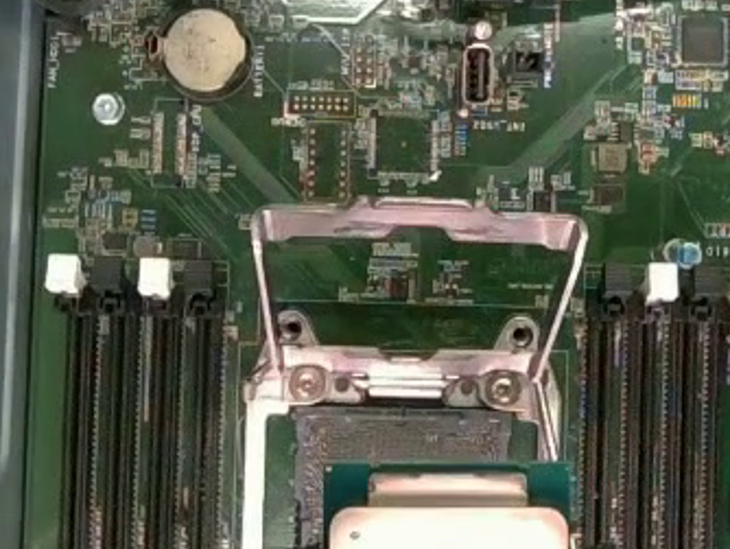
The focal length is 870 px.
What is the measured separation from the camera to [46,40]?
0.691ft

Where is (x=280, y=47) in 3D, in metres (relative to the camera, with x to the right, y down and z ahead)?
(-0.020, -0.056, 0.211)

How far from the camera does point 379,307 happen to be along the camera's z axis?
0.21m

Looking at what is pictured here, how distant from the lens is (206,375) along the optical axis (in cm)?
21.1

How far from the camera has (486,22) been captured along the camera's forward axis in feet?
0.68

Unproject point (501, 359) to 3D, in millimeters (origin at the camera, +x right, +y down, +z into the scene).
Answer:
(32, 20, 203)

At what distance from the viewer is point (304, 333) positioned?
20.9 cm

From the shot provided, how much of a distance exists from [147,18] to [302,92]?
0.04 metres

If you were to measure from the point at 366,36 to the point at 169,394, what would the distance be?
0.10m

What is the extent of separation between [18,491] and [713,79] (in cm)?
19.6

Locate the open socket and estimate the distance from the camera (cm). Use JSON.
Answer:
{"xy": [407, 438], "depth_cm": 20.8}

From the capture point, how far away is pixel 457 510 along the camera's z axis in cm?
15.2

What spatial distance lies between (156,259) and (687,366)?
12.7 cm

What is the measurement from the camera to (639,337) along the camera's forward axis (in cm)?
20.7

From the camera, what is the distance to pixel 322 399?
20.7 centimetres
